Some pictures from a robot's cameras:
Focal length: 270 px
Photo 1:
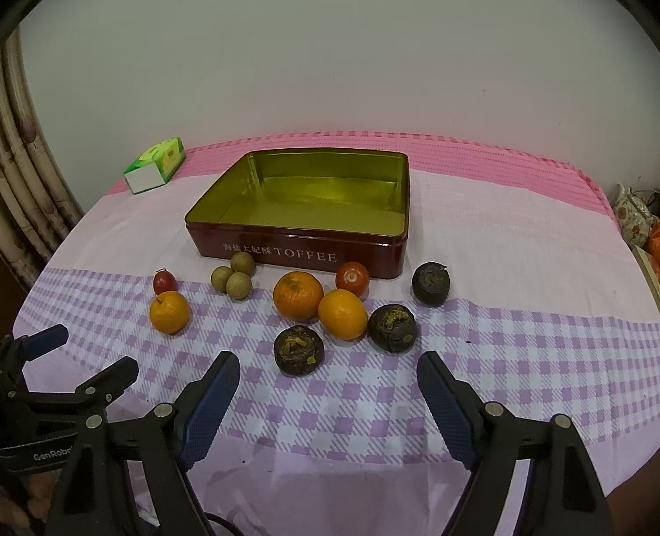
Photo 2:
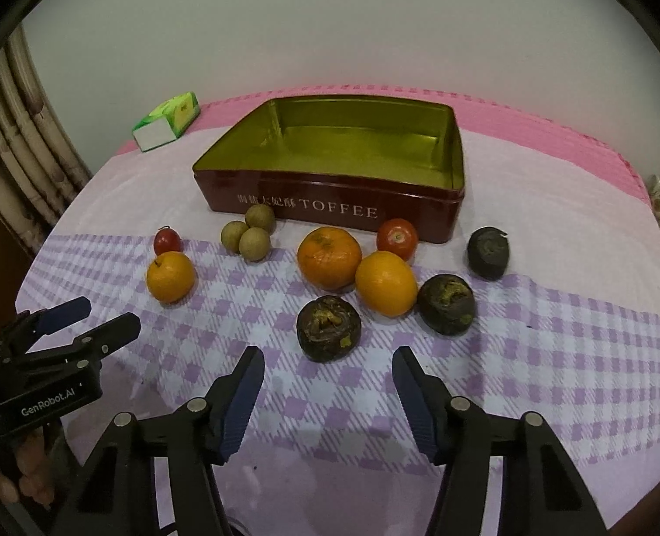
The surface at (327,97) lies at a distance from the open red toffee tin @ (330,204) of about 18.7 cm.
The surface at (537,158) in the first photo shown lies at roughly 41.9 cm from the camera.
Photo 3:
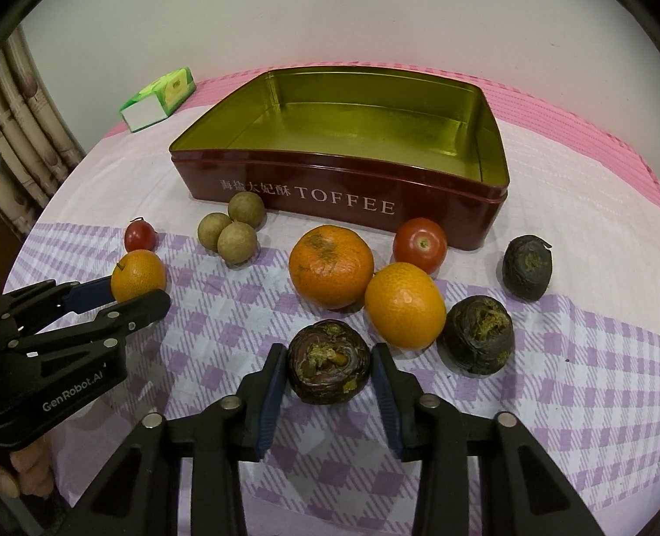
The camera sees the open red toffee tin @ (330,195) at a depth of 15.5 cm.
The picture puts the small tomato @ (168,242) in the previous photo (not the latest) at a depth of 21.0 cm.
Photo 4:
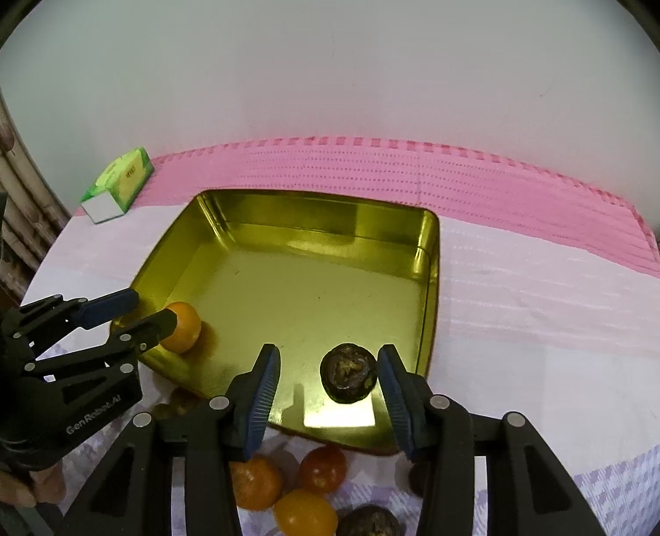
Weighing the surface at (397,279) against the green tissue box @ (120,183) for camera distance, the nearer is the surface at (397,279).
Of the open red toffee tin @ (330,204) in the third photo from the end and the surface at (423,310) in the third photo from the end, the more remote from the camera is the open red toffee tin @ (330,204) in the third photo from the end.
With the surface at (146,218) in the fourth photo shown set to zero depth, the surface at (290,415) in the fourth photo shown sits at -16.0 cm.
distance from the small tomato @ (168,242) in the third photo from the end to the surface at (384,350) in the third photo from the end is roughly 20.1 cm
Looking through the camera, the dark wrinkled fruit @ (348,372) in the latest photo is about 15.7 cm away.
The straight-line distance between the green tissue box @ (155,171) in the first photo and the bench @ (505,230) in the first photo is 60.9 cm.
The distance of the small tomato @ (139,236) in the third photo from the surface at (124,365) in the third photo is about 11.8 cm.
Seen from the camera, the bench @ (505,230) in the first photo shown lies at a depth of 28.7 cm.
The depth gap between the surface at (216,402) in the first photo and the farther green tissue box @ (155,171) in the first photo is 35.0 cm.
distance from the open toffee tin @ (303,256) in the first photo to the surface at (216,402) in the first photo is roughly 18.0 cm
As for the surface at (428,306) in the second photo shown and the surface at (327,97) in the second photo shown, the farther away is the surface at (327,97) in the second photo shown.
